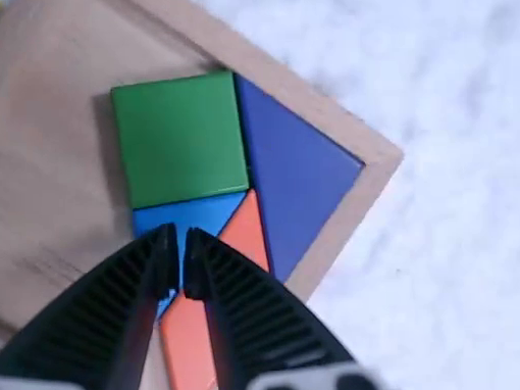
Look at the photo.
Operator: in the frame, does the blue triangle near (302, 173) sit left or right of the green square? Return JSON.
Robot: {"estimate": "right"}
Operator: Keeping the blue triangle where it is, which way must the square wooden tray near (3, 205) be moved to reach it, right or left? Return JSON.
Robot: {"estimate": "right"}
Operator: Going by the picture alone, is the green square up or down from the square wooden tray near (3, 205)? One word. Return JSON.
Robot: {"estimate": "up"}
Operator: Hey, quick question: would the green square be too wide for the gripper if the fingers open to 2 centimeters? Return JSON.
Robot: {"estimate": true}
